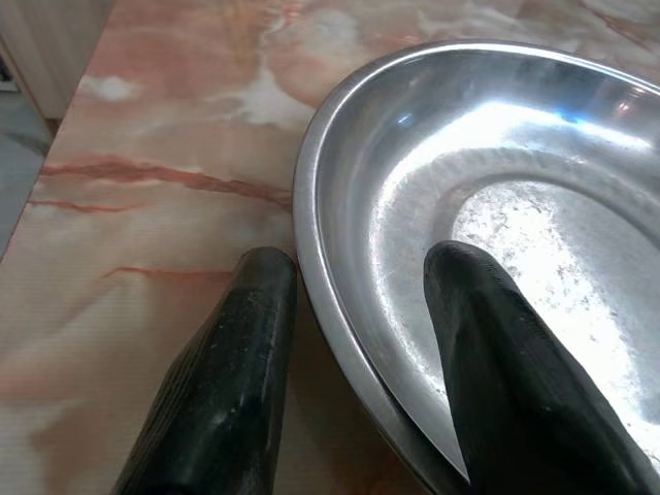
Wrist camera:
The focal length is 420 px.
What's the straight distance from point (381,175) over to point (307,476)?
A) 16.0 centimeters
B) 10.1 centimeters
B)
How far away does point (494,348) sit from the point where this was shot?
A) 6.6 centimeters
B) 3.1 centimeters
A)
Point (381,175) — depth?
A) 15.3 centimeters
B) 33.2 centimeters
A)
